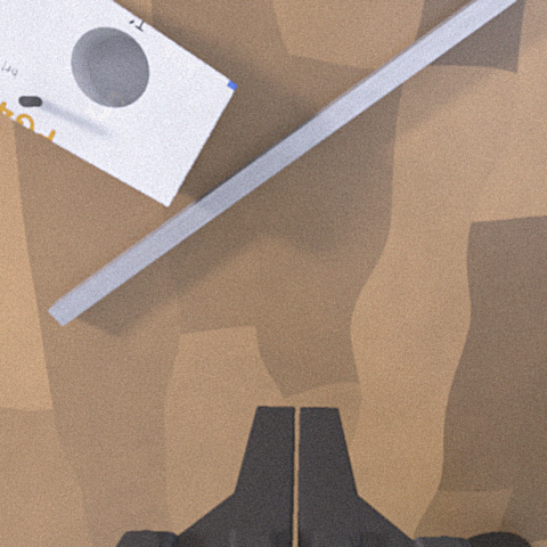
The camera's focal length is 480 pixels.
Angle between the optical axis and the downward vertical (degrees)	20
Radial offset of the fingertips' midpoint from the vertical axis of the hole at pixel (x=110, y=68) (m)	0.092
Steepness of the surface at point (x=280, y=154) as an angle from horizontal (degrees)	0
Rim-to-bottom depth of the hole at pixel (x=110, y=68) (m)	0.027
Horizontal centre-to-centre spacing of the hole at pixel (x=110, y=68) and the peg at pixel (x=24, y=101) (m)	0.031
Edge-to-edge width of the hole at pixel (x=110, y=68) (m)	0.029
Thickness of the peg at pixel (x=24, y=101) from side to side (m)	0.004
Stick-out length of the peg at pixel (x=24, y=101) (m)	0.012
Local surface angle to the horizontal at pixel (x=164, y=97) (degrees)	0
